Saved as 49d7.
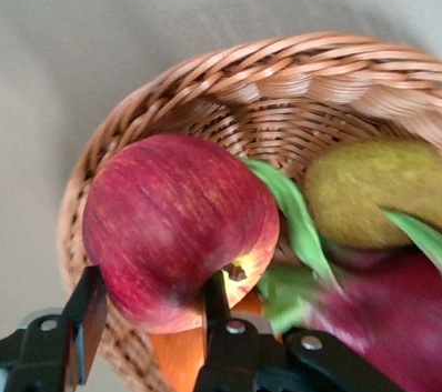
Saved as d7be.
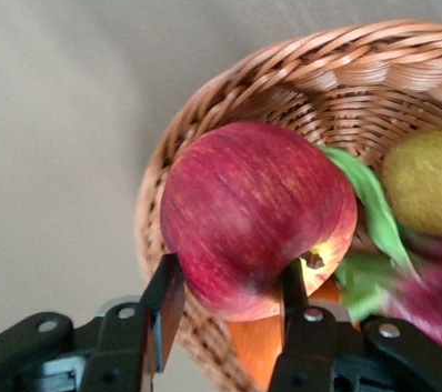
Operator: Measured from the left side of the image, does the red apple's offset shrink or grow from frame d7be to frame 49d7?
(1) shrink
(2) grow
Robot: (1)
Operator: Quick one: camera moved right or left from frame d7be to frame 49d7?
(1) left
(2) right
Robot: (2)
